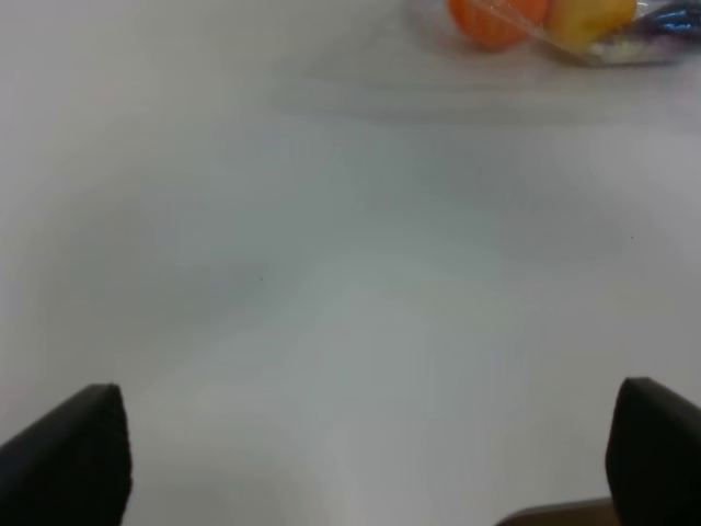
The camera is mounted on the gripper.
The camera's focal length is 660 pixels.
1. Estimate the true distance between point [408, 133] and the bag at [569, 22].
14.6 cm
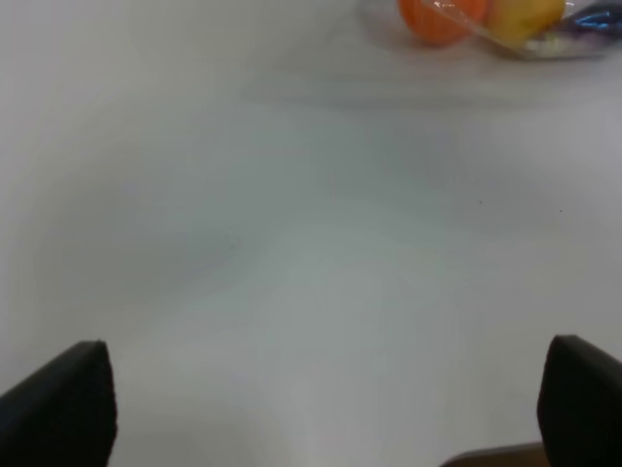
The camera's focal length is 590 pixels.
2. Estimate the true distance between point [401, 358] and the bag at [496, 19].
30.7 cm
